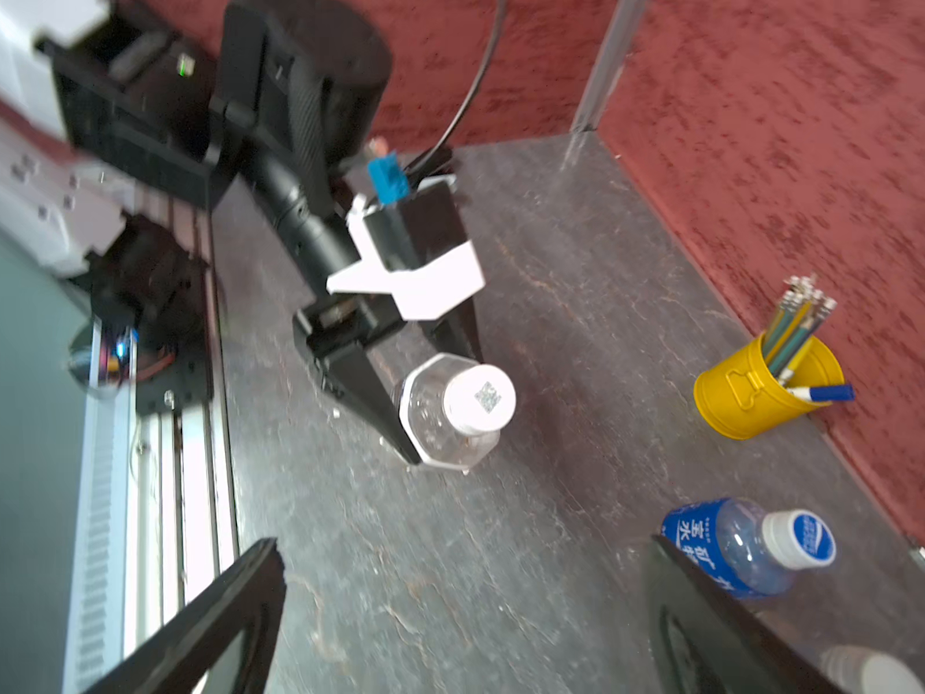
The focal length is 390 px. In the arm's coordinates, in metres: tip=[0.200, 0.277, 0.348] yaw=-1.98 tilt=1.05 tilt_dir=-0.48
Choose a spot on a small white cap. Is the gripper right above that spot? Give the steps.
Small white cap: pixel (858, 668)
Where the gripper would land: (413, 602)
Offset right in the image ≈ 0.245 m
Offset up in the image ≈ -0.031 m
Image right, in the arm's axes = (cos(yaw), sin(yaw)) = (cos(-1.98), sin(-1.98)) = (-0.398, -0.917)
Image up, in the arm's axes = (-sin(yaw), cos(yaw)) = (0.917, -0.398)
Move = offset right × image right + offset up × image up = 0.245 × (-0.398, -0.917) + (-0.031) × (0.917, -0.398) = (-0.126, -0.212) m
New position = tip + move = (0.200, 0.277) + (-0.126, -0.212) = (0.074, 0.065) m
Distance to move = √((-0.126)² + (-0.212)²) = 0.247 m
Lined up (within 0.02 m)? 0.247 ≥ 0.02, so no
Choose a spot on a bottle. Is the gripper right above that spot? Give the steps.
Bottle: pixel (750, 545)
Where the gripper would land: (413, 602)
Offset right in the image ≈ 0.223 m
Offset up in the image ≈ 0.029 m
Image right, in the arm's axes = (cos(yaw), sin(yaw)) = (cos(-1.98), sin(-1.98)) = (-0.398, -0.917)
Image up, in the arm's axes = (-sin(yaw), cos(yaw)) = (0.917, -0.398)
Move = offset right × image right + offset up × image up = 0.223 × (-0.398, -0.917) + 0.029 × (0.917, -0.398) = (-0.062, -0.216) m
New position = tip + move = (0.200, 0.277) + (-0.062, -0.216) = (0.138, 0.061) m
Distance to move = √((-0.062)² + (-0.216)²) = 0.225 m
Lined up (within 0.02 m)? 0.225 ≥ 0.02, so no
